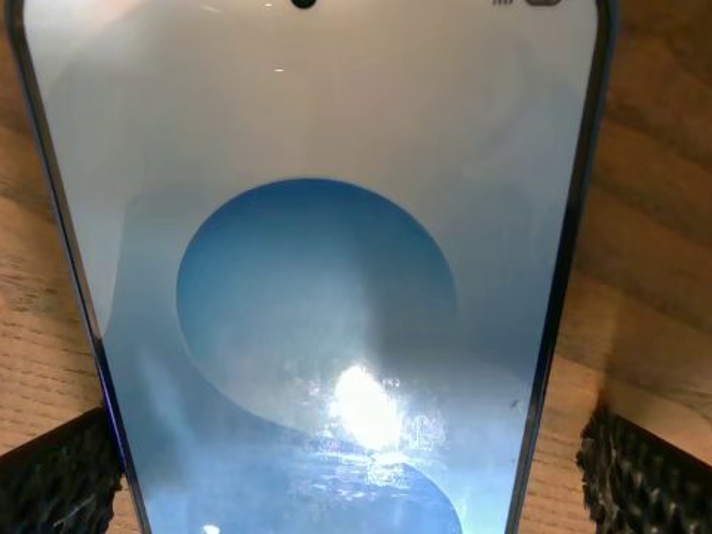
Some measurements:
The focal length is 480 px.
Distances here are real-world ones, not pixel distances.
The segment joining the spot at pixel (321, 503) and the spot at pixel (92, 208) has a length of 6.6 cm.
In the real scene, the spot at pixel (429, 224) and the spot at pixel (63, 245) are separated by 6.0 cm, point to point.
Going straight from the spot at pixel (110, 331) to the spot at pixel (562, 429) covers 8.5 cm.
Along the camera's viewing axis, the spot at pixel (92, 208) is 6.9 cm out.
From the viewpoint of this photo, the spot at pixel (429, 224) is 6.8 cm away.
